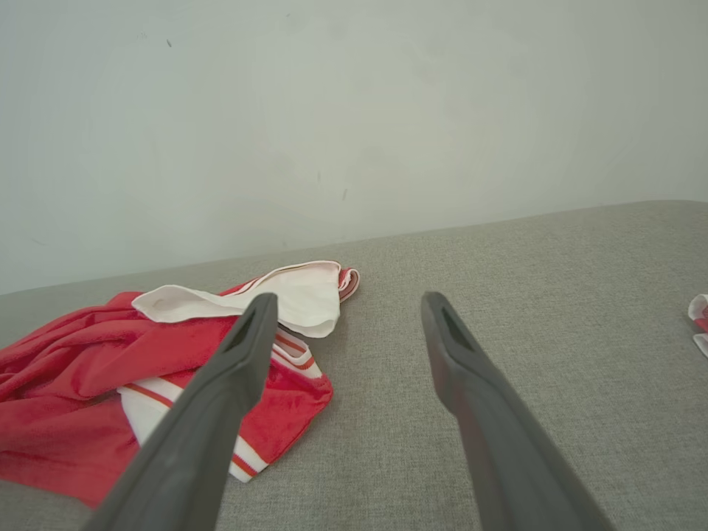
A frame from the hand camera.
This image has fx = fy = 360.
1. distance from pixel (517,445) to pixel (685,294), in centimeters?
27.8 cm.
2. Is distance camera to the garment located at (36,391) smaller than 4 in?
No.
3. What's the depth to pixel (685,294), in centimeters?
24.7 cm.
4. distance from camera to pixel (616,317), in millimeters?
239 mm.
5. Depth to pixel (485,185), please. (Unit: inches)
21.0 in.
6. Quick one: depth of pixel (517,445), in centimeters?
6.3 cm.
